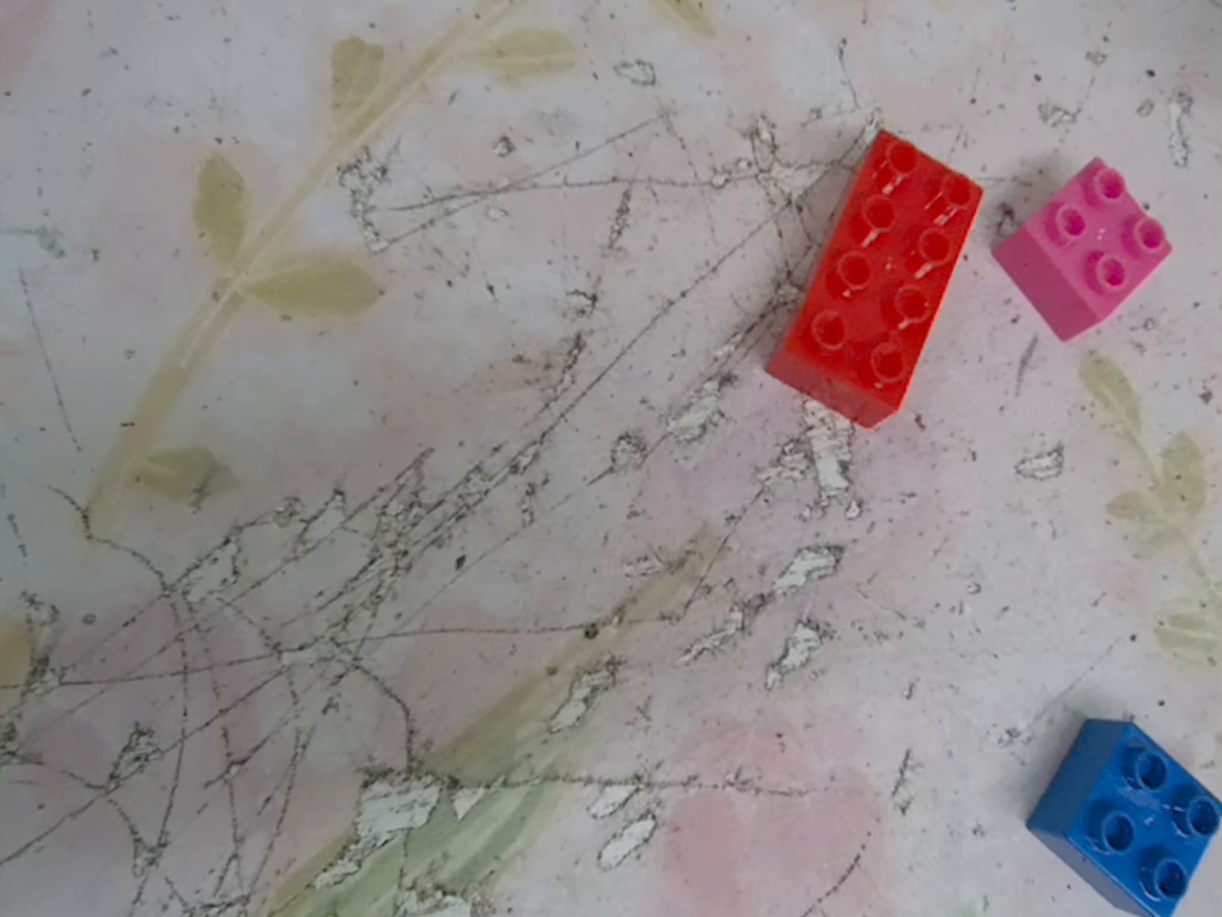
(1) Determine the physical width of the pink square brick near (1084, 248).
Solution: roughly 3.7 cm
(2) distance camera the red oblong brick near (874, 279)
Solution: roughly 24.9 cm
(3) Please report the distance between the lens and the dark blue square brick near (1125, 818).
Solution: roughly 23.6 cm
(4) Say the depth of the pink square brick near (1084, 248).
Solution: roughly 26.9 cm
